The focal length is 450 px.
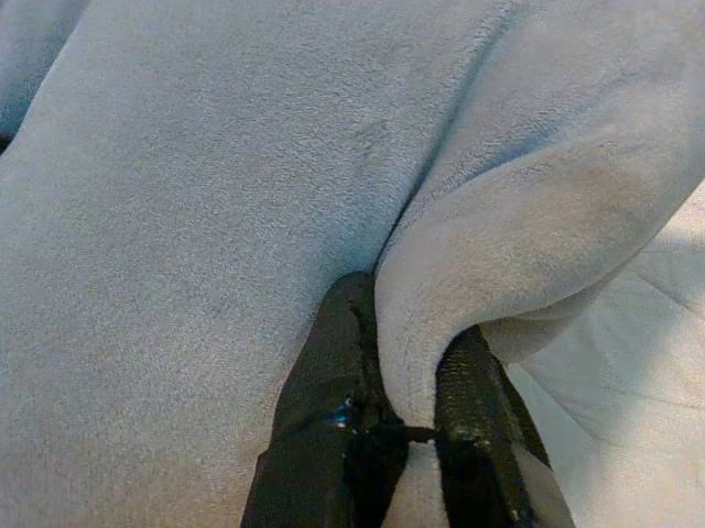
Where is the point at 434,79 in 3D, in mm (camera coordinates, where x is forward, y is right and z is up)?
(97, 18, 40)

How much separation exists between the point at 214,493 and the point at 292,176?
64 millimetres

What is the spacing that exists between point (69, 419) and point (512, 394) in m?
0.082

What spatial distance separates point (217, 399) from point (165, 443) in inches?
0.47

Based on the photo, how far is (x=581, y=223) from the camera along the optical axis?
7.4cm

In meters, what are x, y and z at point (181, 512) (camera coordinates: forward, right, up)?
(0.081, -0.031, -0.045)

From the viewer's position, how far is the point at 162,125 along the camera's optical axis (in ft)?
0.346

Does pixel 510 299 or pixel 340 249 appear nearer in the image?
pixel 510 299

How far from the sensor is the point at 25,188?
11.0 centimetres

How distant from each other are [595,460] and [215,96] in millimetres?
257

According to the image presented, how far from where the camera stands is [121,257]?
3.85 inches

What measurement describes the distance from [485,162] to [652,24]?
0.153 ft

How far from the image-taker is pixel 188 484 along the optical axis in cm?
8.2

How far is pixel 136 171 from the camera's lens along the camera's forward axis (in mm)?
104

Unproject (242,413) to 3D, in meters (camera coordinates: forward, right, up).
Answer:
(0.086, -0.021, -0.029)

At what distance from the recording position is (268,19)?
0.103 metres

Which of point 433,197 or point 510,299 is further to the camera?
point 433,197

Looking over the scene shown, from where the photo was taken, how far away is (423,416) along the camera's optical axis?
0.060 metres

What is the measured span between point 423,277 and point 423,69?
0.053 meters

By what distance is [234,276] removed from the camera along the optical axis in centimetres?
9.5
